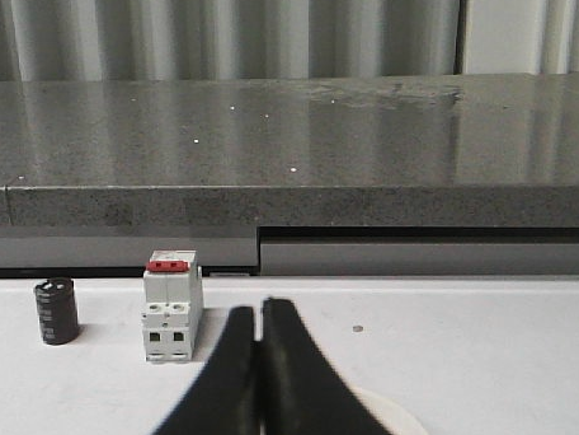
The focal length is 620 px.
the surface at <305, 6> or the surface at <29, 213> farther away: the surface at <305, 6>
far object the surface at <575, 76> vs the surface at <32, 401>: the surface at <575, 76>
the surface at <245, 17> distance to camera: 102.5 cm
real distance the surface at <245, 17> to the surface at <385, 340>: 69.0 cm
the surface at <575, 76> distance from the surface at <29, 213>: 91.1 cm
